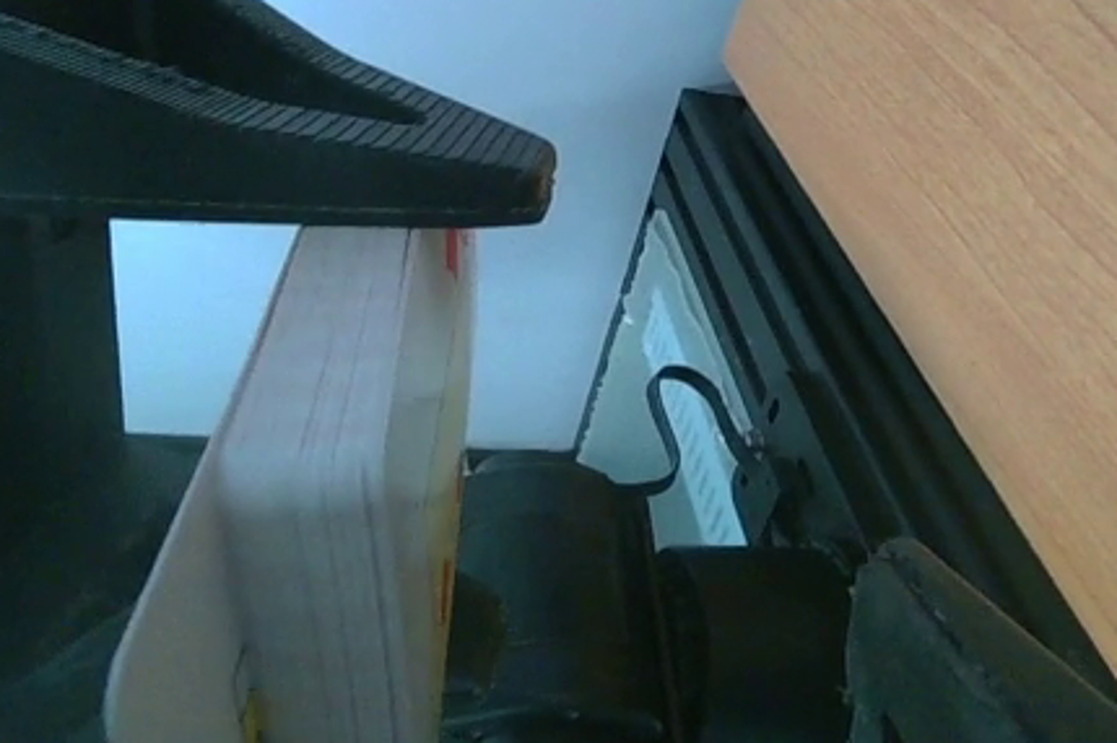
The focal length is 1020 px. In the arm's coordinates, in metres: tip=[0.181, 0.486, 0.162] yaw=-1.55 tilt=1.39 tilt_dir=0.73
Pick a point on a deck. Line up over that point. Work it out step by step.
Deck: pixel (307, 570)
Where the gripper would land: right of the image
Offset right in the image ≈ 0.020 m (measured in the arm's xy plane; from this camera angle, the point appears left of the landing spot)
Offset up in the image ≈ 0.000 m
Image right, in the arm's axes = (cos(yaw), sin(yaw)) = (cos(-1.55), sin(-1.55)) = (0.021, -1.000)
Image up, in the arm's axes = (-sin(yaw), cos(yaw)) = (1.000, 0.021)
Move = offset right × image right + offset up × image up = 0.020 × (0.021, -1.000) + 0.000 × (1.000, 0.021) = (0.000, -0.020) m
New position = tip + move = (0.181, 0.486) + (0.000, -0.020) = (0.181, 0.466) m
Length of the move = √(0.000² + (-0.020)²) = 0.02000 m
Lined up already (within 0.02 m)? 0.02000 ≥ 0.02, so no
